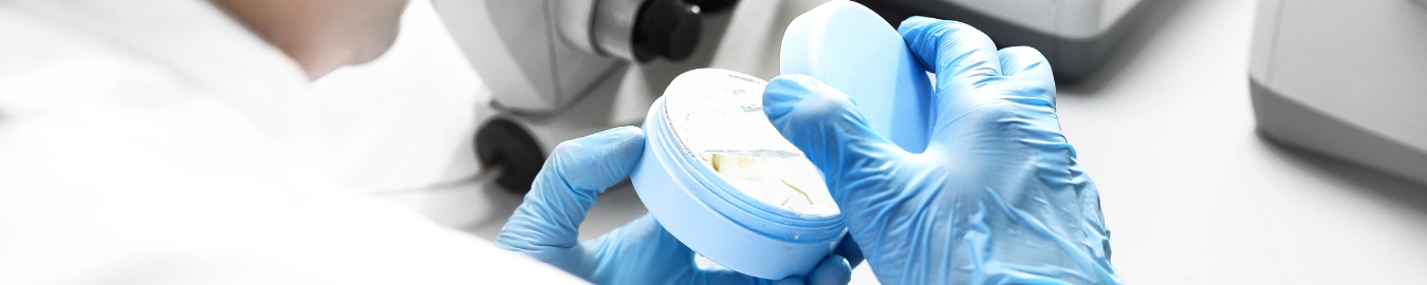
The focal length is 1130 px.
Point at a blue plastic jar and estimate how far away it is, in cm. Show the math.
Location: (720, 200)
Opposite edges: (663, 97), (788, 273)
Span in the image = √((788 - 663)² + (273 - 97)²) = 216 px
Real span ≈ 8.6 cm
Distance = focal length × real span / span in the image = 1130 × 8.6 / 216 = 45.0 cm
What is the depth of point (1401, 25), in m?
0.59
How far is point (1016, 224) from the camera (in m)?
0.41
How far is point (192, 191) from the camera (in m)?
0.23
